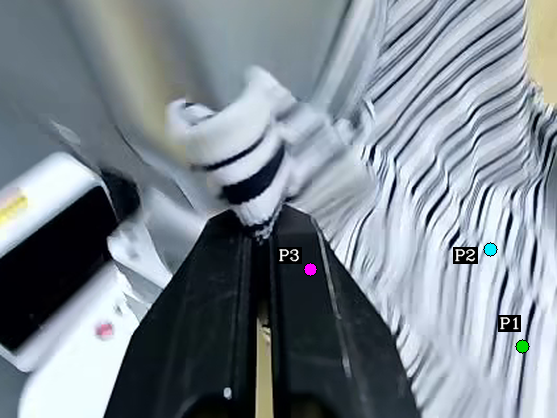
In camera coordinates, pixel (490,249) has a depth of 22.4 centimeters.
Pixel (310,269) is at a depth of 6.8 centimeters.
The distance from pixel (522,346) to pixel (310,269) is 18.5 centimeters.
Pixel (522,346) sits 20.3 centimeters from the camera.
